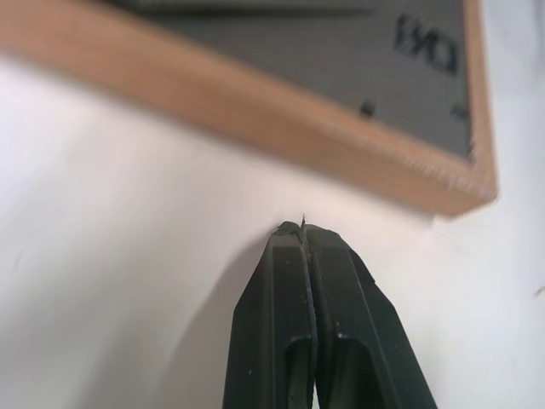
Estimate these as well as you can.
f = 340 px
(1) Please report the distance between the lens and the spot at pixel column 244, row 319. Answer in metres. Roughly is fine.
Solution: It's about 0.06 metres away.
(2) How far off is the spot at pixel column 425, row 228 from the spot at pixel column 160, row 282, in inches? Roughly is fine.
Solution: 3 inches or so.
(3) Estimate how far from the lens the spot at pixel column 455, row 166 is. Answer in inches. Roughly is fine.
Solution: 4 inches from the camera.
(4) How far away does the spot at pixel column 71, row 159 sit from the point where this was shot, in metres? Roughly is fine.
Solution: Its depth is about 0.09 metres.
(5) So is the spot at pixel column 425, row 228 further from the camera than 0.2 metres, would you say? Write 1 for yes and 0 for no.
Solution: 0
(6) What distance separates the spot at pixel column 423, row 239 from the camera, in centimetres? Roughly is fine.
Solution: That's 11 centimetres.
